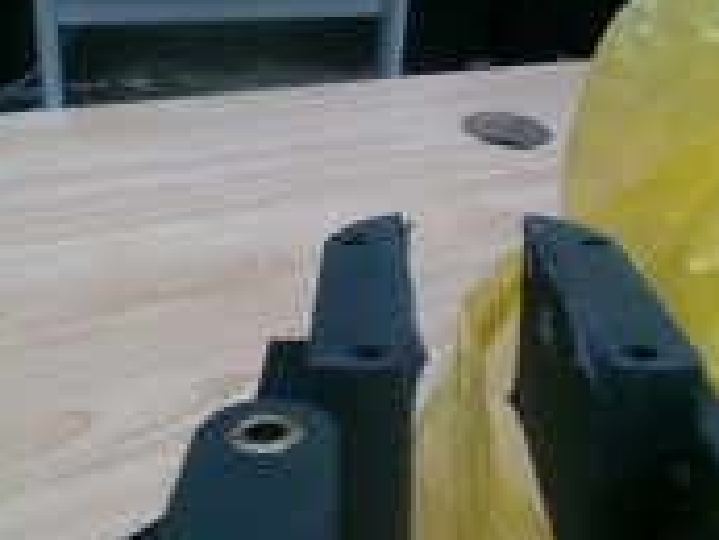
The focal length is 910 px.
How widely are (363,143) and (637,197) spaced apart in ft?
1.076

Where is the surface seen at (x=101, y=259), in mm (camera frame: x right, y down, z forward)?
(-100, -4, 351)

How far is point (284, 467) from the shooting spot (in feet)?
0.220

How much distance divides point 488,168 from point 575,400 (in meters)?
0.378

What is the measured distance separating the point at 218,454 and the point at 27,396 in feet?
0.772

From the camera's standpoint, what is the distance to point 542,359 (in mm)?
93

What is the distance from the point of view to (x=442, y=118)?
50.1cm

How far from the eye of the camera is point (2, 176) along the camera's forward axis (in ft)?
1.306

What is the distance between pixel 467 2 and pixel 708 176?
223.4 centimetres

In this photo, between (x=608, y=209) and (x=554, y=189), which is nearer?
(x=608, y=209)

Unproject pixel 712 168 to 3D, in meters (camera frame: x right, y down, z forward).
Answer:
(0.054, -0.016, 0.136)

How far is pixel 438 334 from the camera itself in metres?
0.329

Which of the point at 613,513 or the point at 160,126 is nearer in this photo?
the point at 613,513

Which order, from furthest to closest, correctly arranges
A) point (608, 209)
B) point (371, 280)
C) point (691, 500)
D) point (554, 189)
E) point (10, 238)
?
point (554, 189)
point (10, 238)
point (608, 209)
point (371, 280)
point (691, 500)

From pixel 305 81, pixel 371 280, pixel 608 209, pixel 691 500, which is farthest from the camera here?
pixel 305 81

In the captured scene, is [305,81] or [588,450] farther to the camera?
[305,81]

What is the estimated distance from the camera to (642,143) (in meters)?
0.151

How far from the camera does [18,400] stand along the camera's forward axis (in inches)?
11.07

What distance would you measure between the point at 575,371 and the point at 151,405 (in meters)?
0.223

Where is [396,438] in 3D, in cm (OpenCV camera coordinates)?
(0.3, 1.5, 8.0)

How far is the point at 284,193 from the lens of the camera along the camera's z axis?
1.345 ft

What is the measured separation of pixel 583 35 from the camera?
2486 mm
